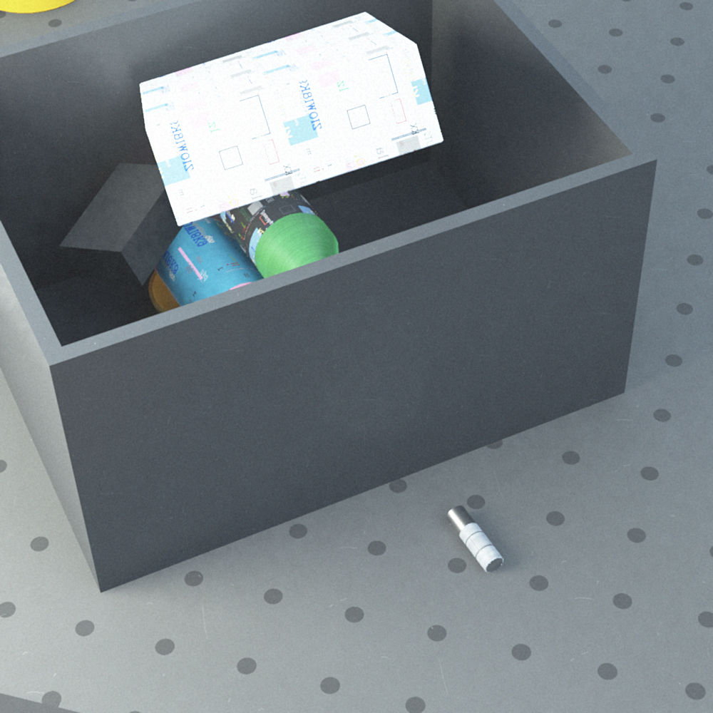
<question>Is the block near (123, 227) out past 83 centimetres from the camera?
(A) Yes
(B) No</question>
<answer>A</answer>
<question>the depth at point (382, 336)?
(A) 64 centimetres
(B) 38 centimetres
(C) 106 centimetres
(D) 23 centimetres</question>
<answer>C</answer>
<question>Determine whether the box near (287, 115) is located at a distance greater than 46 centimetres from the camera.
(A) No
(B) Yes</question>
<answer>B</answer>
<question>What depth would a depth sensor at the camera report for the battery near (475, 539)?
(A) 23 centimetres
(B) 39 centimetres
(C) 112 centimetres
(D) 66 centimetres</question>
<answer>C</answer>
